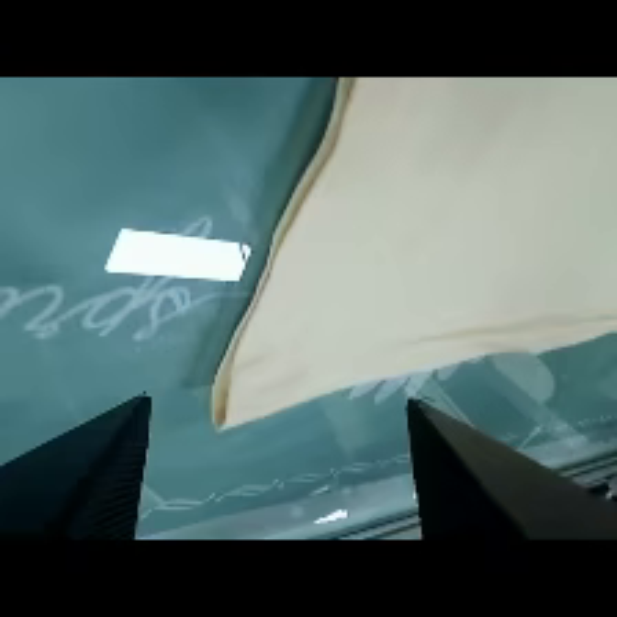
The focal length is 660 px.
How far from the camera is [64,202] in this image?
0.528 ft

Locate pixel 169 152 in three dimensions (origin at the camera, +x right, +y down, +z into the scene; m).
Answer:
(-0.030, -0.042, 0.166)

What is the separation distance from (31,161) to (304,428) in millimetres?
179

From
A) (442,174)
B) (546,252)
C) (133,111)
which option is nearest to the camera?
(133,111)

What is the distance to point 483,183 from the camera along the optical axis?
236mm

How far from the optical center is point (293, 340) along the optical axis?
0.799 ft

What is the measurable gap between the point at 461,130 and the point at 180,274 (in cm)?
10.0

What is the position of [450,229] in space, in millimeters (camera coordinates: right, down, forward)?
(60, -33, 245)

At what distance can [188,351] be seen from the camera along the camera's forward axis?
22.0 cm

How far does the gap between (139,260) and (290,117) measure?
0.057 m

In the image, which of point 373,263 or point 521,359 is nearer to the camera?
point 373,263

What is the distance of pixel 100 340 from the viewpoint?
19.7 centimetres

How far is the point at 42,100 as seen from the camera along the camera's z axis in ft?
0.467

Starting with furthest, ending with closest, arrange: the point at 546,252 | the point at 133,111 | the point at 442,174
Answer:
the point at 546,252 → the point at 442,174 → the point at 133,111

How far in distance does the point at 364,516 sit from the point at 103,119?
31.8 cm

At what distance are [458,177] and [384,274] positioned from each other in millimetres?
43

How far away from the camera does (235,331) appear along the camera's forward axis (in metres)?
0.225

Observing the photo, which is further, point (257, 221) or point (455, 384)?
point (455, 384)

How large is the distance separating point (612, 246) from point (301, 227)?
0.627 feet

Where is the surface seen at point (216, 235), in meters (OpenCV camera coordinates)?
(-0.021, -0.024, 0.192)

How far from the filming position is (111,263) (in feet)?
0.589

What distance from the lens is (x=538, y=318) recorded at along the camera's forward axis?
0.336 m

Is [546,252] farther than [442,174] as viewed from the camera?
Yes
